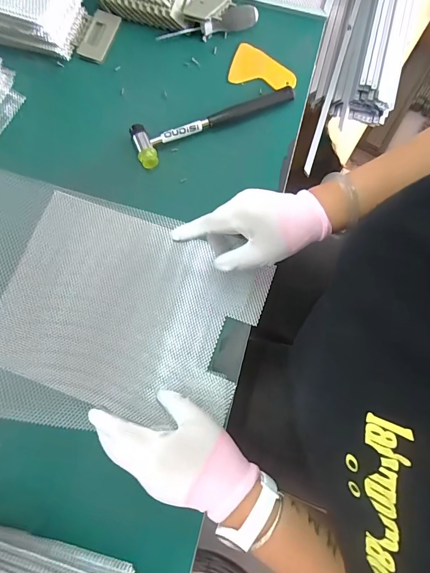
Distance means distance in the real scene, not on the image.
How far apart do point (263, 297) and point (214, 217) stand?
5.61 inches

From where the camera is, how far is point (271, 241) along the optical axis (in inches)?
15.14

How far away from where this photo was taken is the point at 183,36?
554 mm

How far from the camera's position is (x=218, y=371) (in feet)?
1.489

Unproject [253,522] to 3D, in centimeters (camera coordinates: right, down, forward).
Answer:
(3.5, 21.2, 32.2)

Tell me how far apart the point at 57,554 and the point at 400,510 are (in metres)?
0.372

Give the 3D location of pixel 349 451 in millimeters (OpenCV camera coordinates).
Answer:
(94, 116, 252)

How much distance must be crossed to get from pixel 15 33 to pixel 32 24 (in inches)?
1.74

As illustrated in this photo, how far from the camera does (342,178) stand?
0.391m

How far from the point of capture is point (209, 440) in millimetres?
341

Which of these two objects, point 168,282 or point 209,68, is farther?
point 209,68

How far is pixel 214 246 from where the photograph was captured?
43.0cm

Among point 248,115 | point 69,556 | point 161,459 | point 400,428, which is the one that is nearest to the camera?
point 400,428

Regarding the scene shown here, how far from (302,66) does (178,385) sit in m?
0.512

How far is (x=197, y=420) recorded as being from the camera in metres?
0.351

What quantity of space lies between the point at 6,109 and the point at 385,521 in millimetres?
619

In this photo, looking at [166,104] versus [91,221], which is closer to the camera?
[91,221]

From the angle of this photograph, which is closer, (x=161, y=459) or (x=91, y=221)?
(x=161, y=459)

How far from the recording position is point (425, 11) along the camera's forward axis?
1.135 metres

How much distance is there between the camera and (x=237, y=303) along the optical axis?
46.9cm

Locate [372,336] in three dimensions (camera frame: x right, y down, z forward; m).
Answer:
(0.116, 0.037, 0.264)

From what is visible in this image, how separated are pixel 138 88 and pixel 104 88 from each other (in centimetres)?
5.2

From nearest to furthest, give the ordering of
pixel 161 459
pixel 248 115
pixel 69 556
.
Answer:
pixel 161 459 → pixel 69 556 → pixel 248 115
